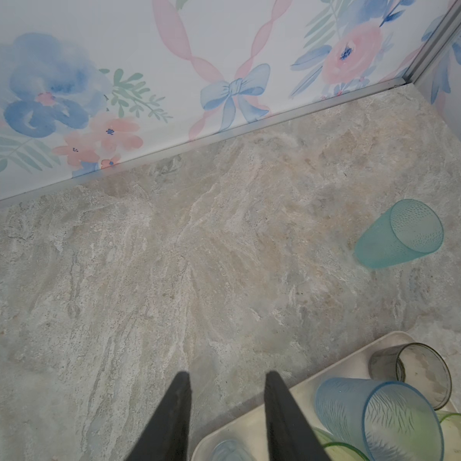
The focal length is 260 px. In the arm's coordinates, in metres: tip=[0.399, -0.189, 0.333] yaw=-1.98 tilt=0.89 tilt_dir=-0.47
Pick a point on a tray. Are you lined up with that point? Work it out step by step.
Tray: at (245, 429)
Going straight down, the gripper lands at: (213, 362)
Gap right in the picture ≈ 0.045 m
Gap up in the picture ≈ -0.080 m
Picture right, in the arm's axes = (cos(yaw), sin(yaw)) = (cos(-1.98), sin(-1.98)) = (-0.398, -0.917)
Picture up, in the arm's axes = (-sin(yaw), cos(yaw)) = (0.917, -0.398)
Move = gap right × picture right + gap up × picture up = 0.045 × (-0.398, -0.917) + (-0.080) × (0.917, -0.398) = (-0.091, -0.009) m
New position = tip + move = (0.399, -0.189) + (-0.091, -0.009) = (0.308, -0.198) m
Length of the move = √((-0.091)² + (-0.009)²) = 0.091 m
Lined up (within 0.02 m)? 0.091 ≥ 0.02, so no
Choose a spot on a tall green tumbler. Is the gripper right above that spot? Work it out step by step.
Tall green tumbler: at (403, 236)
Going straight down, the gripper lands at: (213, 362)
Gap right in the picture ≈ 0.261 m
Gap up in the picture ≈ 0.153 m
Picture right, in the arm's axes = (cos(yaw), sin(yaw)) = (cos(-1.98), sin(-1.98)) = (-0.398, -0.917)
Picture up, in the arm's axes = (-sin(yaw), cos(yaw)) = (0.917, -0.398)
Move = gap right × picture right + gap up × picture up = 0.261 × (-0.398, -0.917) + 0.153 × (0.917, -0.398) = (0.036, -0.300) m
New position = tip + move = (0.399, -0.189) + (0.036, -0.300) = (0.435, -0.489) m
Length of the move = √(0.036² + (-0.300)²) = 0.302 m
Lined up (within 0.02 m)? 0.302 ≥ 0.02, so no
